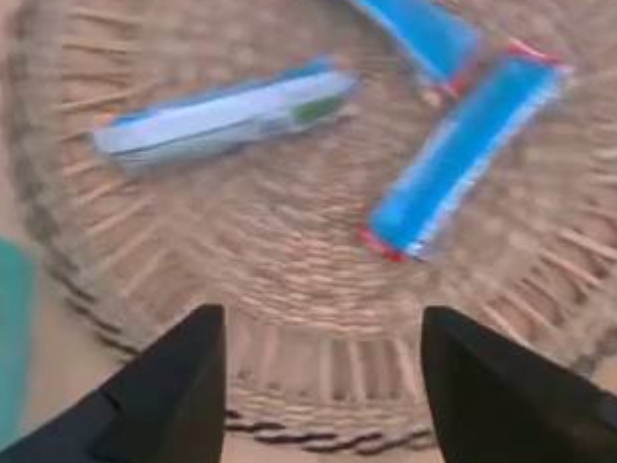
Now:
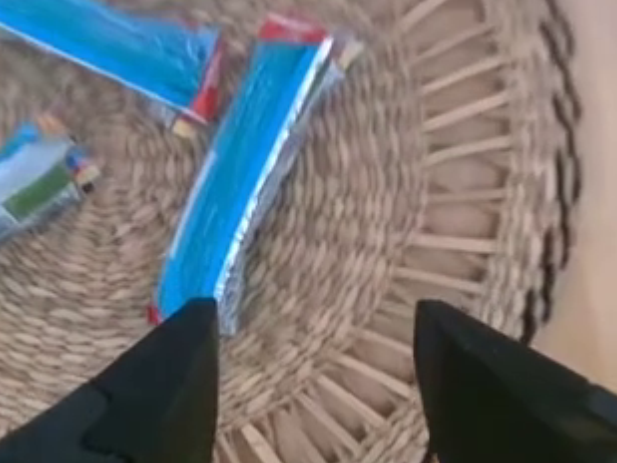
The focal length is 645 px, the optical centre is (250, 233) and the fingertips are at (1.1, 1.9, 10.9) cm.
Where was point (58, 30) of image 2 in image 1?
out of view
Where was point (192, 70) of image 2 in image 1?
[458, 58]
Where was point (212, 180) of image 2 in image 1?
[449, 142]
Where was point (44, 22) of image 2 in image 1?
out of view
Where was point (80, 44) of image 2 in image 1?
[388, 12]
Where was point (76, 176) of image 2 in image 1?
[341, 108]
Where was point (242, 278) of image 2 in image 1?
[438, 224]
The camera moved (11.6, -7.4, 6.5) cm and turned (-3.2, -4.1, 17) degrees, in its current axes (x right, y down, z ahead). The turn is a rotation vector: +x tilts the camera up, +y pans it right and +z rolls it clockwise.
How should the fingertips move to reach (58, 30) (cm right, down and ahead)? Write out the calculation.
Match in image 1: out of view, so can't triangulate
Depth ≈ 23.7 cm
Right of the camera = (x − centre x) × depth ÷ focal length = (58 − 250) × 23.7 ÷ 645 = -7.1 cm
Down from the camera = (y − centre y) × depth ÷ focal length = (30 − 233) × 23.7 ÷ 645 = -7.5 cm
Offset = (right, down, depth) − fingertips = (-7.1, -7.5, 23.7) − (1.1, 1.9, 10.9) = (-8.2, -9.4, 12.8) cm
If I closed now, would that point be between the fingertips? no
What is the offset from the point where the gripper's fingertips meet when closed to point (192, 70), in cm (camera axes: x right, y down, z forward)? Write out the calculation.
Match in image 1: (458, 58)
Lens distortion: small
Corrected for the turn = (458, 58) rotated by (3.2, 4.1, -17) degrees = (445, -48)
Disparity in x = 445 − 192 = 253 px
Pixels from centre = 445 − 250 = 195 px
Depth = (focal length × move right − pixels from centre × move ahead) ÷ disparity = (645 × 11.6 − 195 × 6.5) ÷ 253 = (7482 − 1267.5) ÷ 253 = 6214.5 ÷ 253 = 24.6 cm
Right of the camera = (x − centre x) × depth ÷ focal length = (192 − 250) × 24.6 ÷ 645 = -2.2 cm
Down from the camera = (y − centre y) × depth ÷ focal length = (70 − 233) × 24.6 ÷ 645 = -6.2 cm
Offset = (right, down, depth) − fingertips = (-2.2, -6.2, 24.6) − (1.1, 1.9, 10.9) = (-3.3, -8.1, 13.7) cm
If I closed now, would that point be between the fingertips? no
